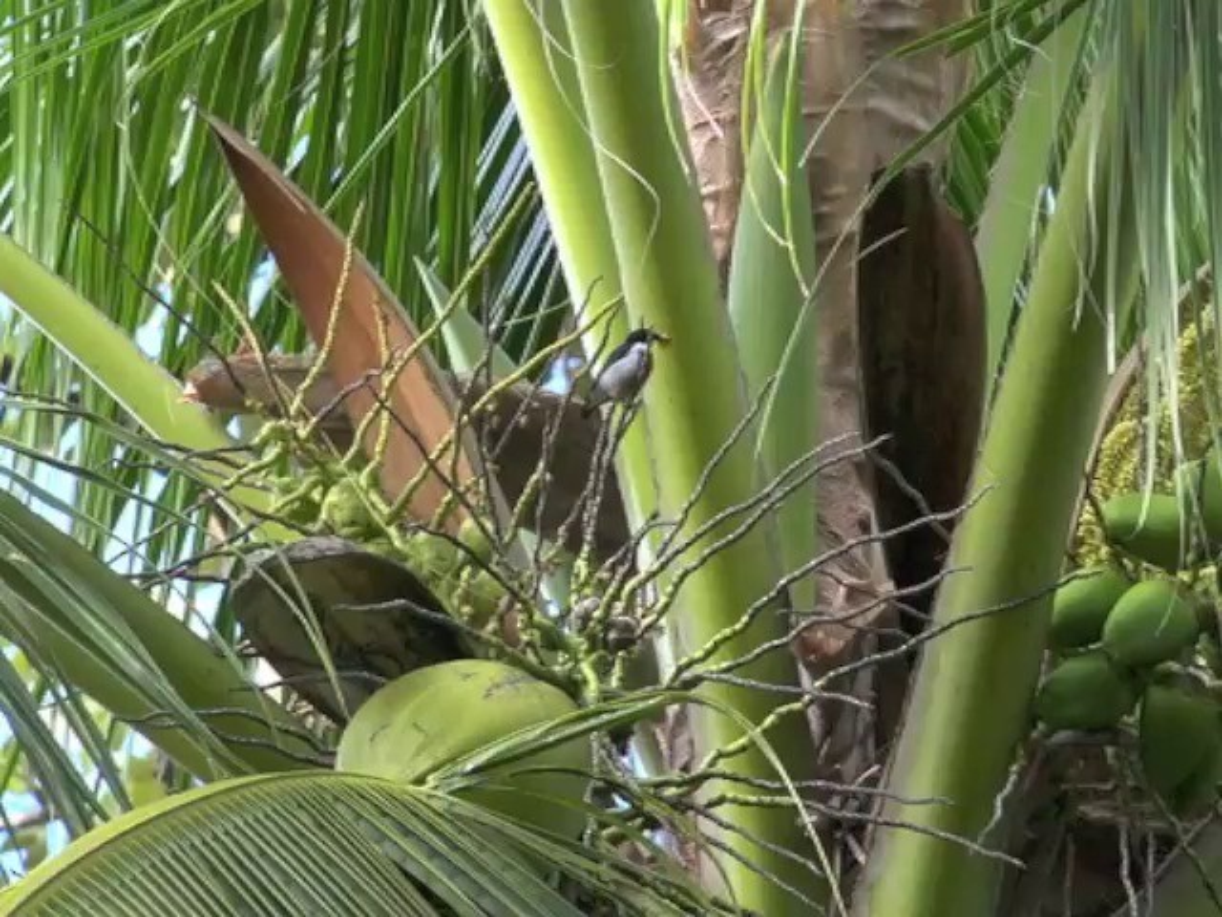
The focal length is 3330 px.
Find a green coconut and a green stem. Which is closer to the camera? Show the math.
Green coconut: pixel (468, 726), depth: about 278.1 cm
Green stem: pixel (1005, 553), depth: about 313.0 cm
Compare the depths: 278.1 < 313.0
Closer: green coconut
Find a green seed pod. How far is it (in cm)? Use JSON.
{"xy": [1150, 623], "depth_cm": 306.4}
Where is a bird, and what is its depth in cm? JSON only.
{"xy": [623, 369], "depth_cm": 317.3}
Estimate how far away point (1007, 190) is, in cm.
365.1
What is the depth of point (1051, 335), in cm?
313.7
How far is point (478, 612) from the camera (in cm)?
302.4
